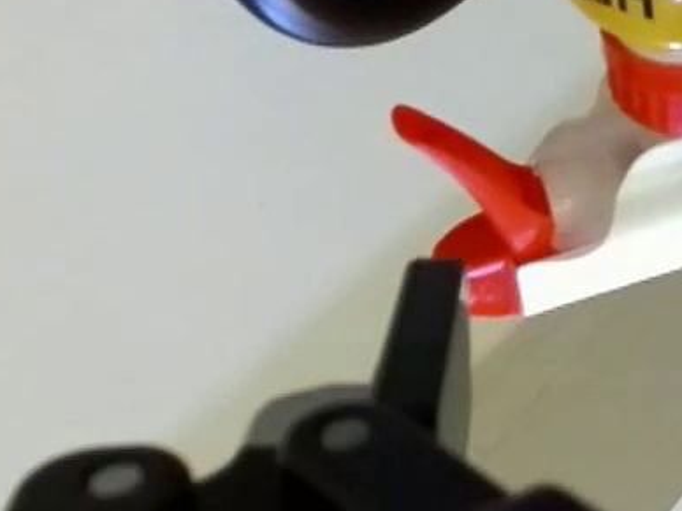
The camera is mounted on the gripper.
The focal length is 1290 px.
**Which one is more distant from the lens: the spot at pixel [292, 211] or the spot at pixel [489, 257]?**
The spot at pixel [292, 211], by depth.

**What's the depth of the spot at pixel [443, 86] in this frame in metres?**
0.864 m, roughly.

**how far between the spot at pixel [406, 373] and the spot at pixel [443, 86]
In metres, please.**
Straight line: 0.747 m.

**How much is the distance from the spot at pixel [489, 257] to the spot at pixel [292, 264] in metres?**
About 0.579 m.

